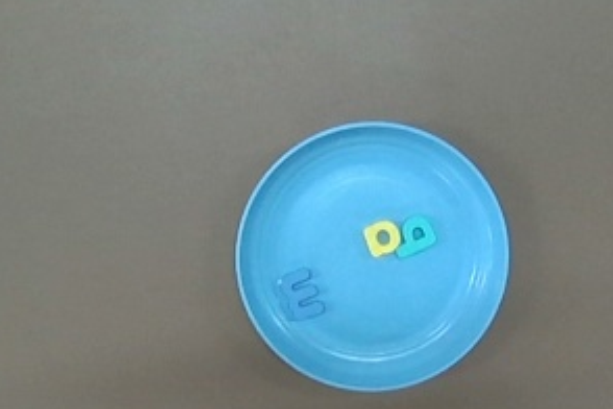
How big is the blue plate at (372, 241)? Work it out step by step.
Actual size ≈ 19.7 cm
Edges: (236, 256), (507, 256)
Apparent size = 507 - 236 = 271 px
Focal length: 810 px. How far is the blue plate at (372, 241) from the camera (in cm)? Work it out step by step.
Depth = focal length × actual size / apparent size = 810 × 19.7 / 271 = 58.9 cm
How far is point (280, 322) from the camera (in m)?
0.605
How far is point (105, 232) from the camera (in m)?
0.606
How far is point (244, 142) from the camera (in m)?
0.596
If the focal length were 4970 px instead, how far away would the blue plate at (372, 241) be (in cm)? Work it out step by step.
Depth = focal length × actual size / apparent size = 4970 × 19.7 / 271 = 361.3 cm
